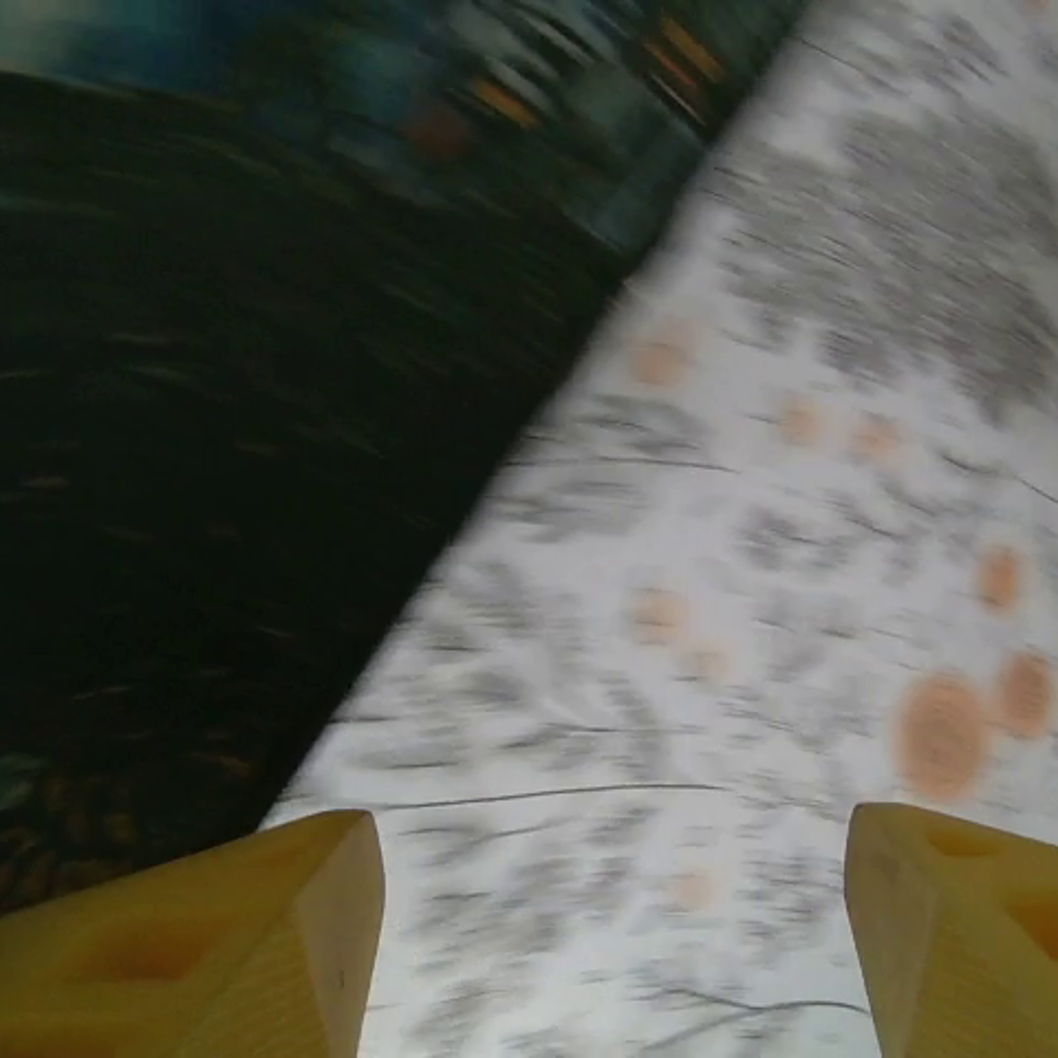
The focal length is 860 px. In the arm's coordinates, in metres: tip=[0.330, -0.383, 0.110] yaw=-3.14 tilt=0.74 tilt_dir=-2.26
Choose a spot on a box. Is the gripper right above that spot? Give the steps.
Box: pixel (150, 441)
Where the gripper would land: (380, 739)
Offset right in the picture: about -0.044 m
Offset up in the picture: about 0.058 m
Picture right, in the arm's axes = (cos(yaw), sin(yaw)) = (cos(-3.14), sin(-3.14)) = (-1.000, -0.002)
Picture up, in the arm's axes = (-sin(yaw), cos(yaw)) = (0.002, -1.000)
Move = offset right * picture right + offset up * picture up = -0.044 * (-1.000, -0.002) + 0.058 * (0.002, -1.000) = (0.044, -0.058) m
Target = tip + move = (0.330, -0.383) + (0.044, -0.058) = (0.374, -0.441) m
Length of the move = sqrt(0.044^2 + (-0.058)^2) = 0.073 m
Lined up (within 0.02 m)? 0.073 >= 0.02, so no
